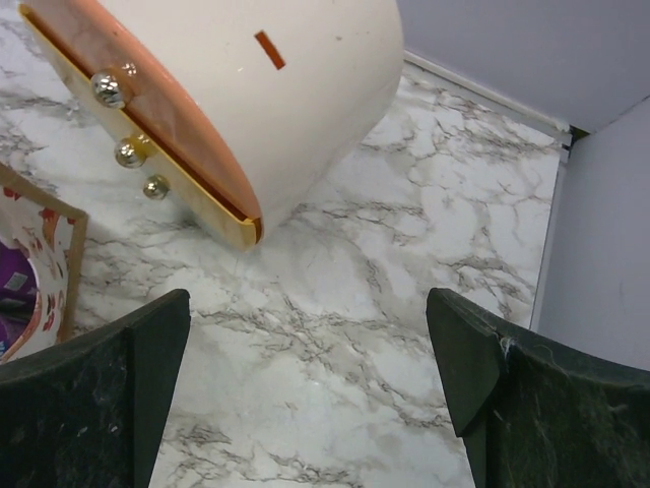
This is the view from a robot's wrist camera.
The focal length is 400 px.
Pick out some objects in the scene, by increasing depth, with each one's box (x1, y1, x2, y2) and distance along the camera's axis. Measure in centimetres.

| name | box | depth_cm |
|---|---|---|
| purple package | [0, 314, 29, 358] | 29.8 |
| purple package | [0, 242, 38, 313] | 31.4 |
| floral cardboard box | [0, 164, 87, 363] | 36.0 |

